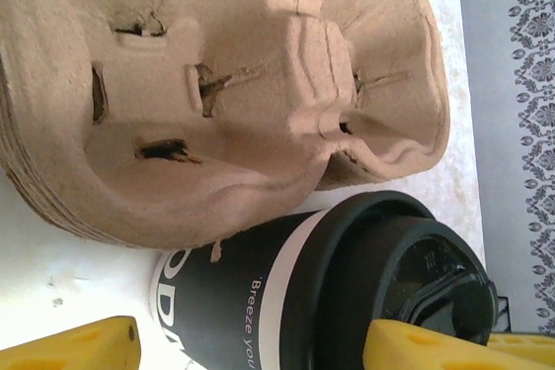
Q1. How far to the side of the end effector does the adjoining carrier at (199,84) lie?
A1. 0.023 m left

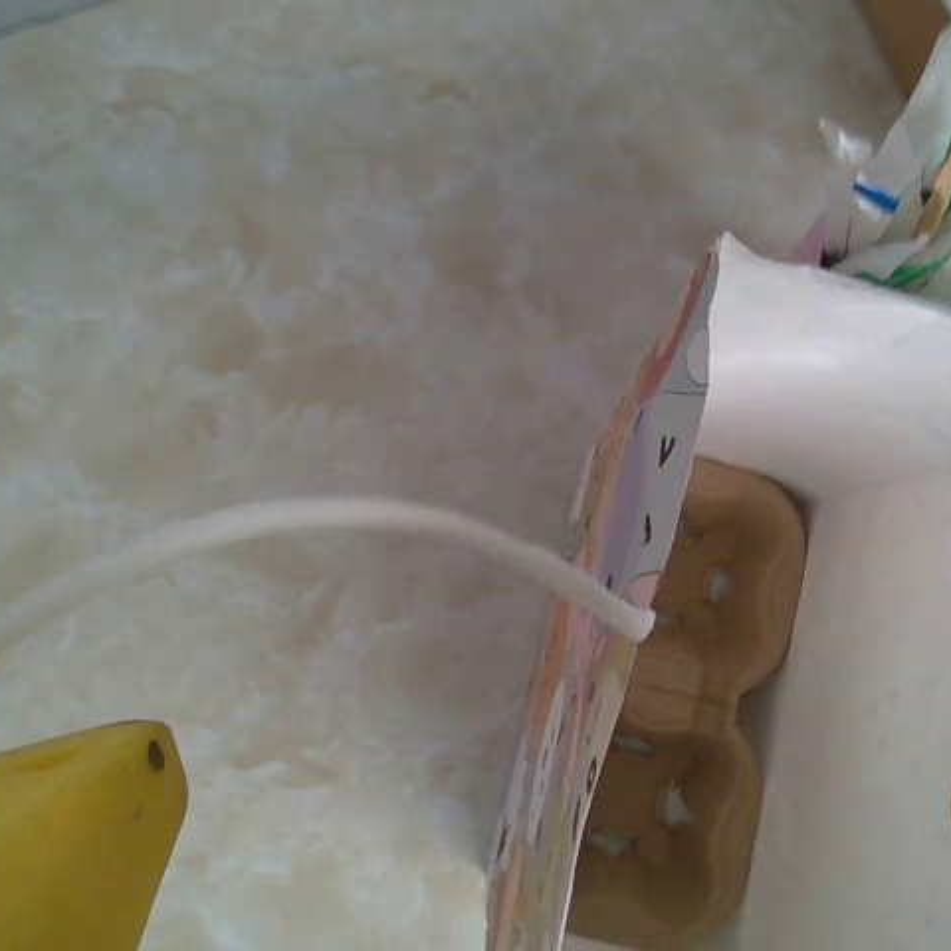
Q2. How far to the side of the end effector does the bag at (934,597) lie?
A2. 0.120 m right

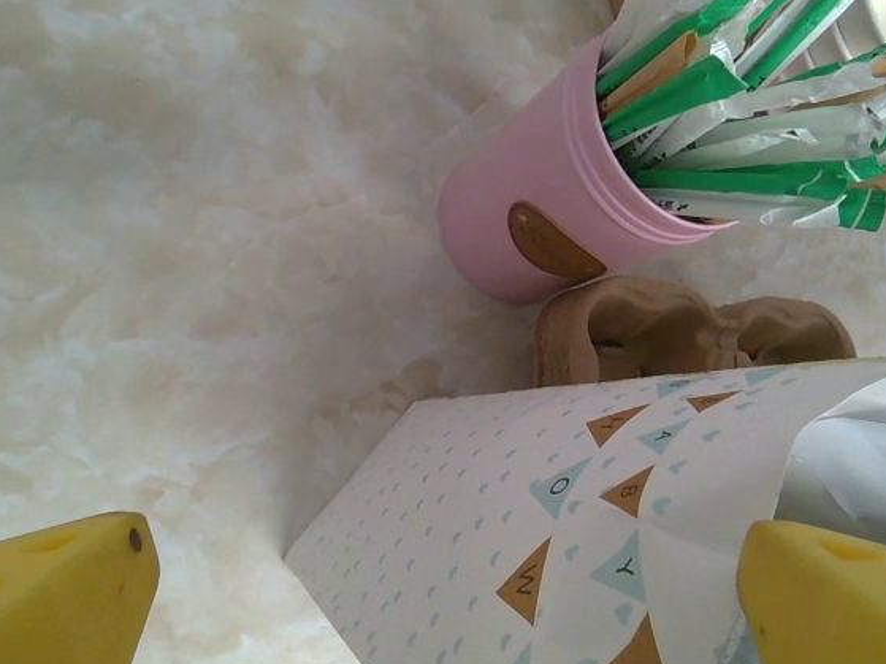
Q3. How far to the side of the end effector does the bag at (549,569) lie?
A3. 0.024 m right

